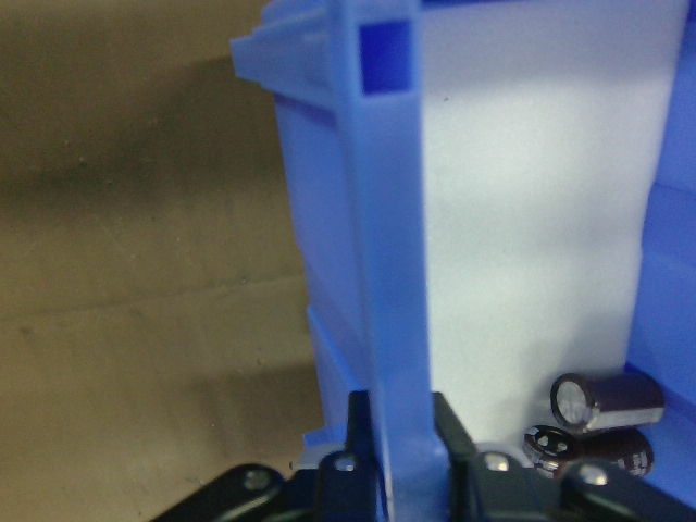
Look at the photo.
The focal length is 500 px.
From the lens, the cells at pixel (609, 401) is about 0.265 metres away.
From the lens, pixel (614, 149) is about 0.247 metres away.
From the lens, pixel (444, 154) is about 0.233 metres away.
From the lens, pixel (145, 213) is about 0.255 metres away.
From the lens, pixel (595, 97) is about 0.236 metres away.
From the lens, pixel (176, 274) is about 0.269 metres away.
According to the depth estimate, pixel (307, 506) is 0.098 metres from the camera.
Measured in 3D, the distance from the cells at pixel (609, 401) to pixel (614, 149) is 0.131 metres.
